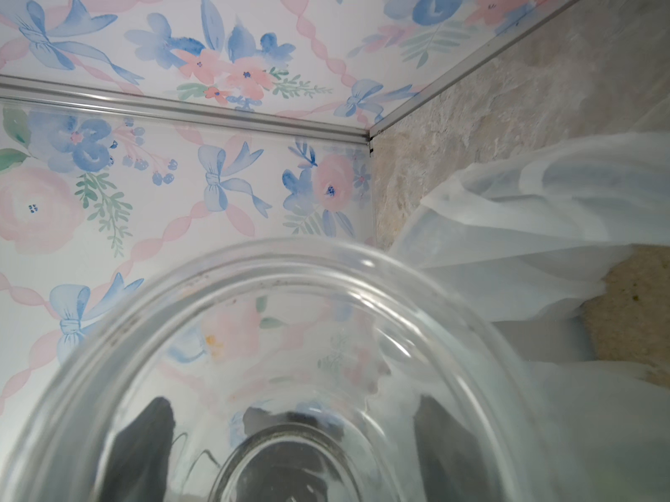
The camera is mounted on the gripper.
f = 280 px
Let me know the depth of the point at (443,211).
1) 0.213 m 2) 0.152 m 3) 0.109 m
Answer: 1
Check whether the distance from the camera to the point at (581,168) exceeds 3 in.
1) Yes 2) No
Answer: 1
